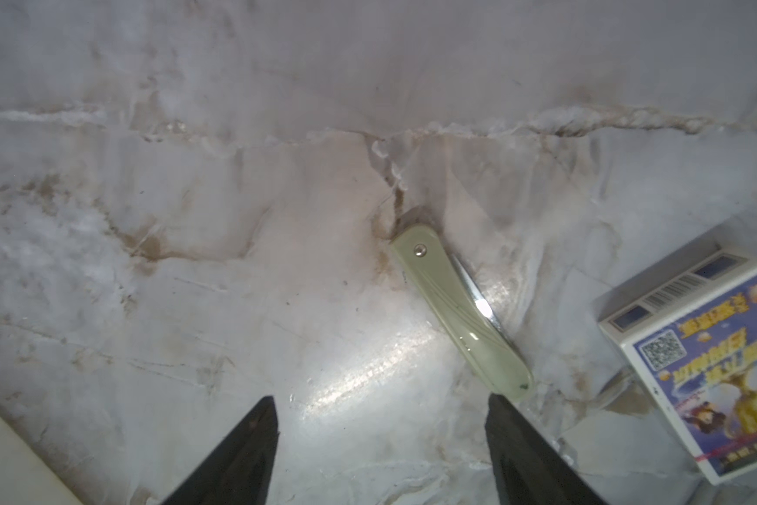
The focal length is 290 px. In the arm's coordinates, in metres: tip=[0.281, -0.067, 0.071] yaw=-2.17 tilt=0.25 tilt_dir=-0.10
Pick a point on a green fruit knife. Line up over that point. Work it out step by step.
Green fruit knife: at (437, 274)
Where the gripper would land: (400, 319)
Gap right in the image ≈ 0.018 m
Gap up in the image ≈ 0.027 m
Image right, in the arm's axes = (cos(yaw), sin(yaw)) = (cos(-2.17), sin(-2.17)) = (-0.564, -0.826)
Image up, in the arm's axes = (-sin(yaw), cos(yaw)) = (0.826, -0.564)
Move = gap right × image right + gap up × image up = 0.018 × (-0.564, -0.826) + 0.027 × (0.826, -0.564) = (0.012, -0.030) m
Target = tip + move = (0.281, -0.067) + (0.012, -0.030) = (0.293, -0.097) m
Length of the move = √(0.012² + (-0.030)²) = 0.032 m
Lined up to begin with (within 0.02 m)? 0.032 ≥ 0.02, so no
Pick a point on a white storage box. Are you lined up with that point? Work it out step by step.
White storage box: at (710, 338)
Where the gripper would land: (400, 319)
Gap right in the image ≈ 0.131 m
Gap up in the image ≈ 0.009 m, ignoring height (the point only appears below the landing spot because of the viewpoint)
Image right, in the arm's axes = (cos(yaw), sin(yaw)) = (cos(-2.17), sin(-2.17)) = (-0.564, -0.826)
Image up, in the arm's axes = (-sin(yaw), cos(yaw)) = (0.826, -0.564)
Move = gap right × image right + gap up × image up = 0.131 × (-0.564, -0.826) + 0.009 × (0.826, -0.564) = (-0.066, -0.113) m
Target = tip + move = (0.281, -0.067) + (-0.066, -0.113) = (0.215, -0.180) m
Length of the move = √((-0.066)² + (-0.113)²) = 0.131 m
Lined up (within 0.02 m)? 0.131 ≥ 0.02, so no
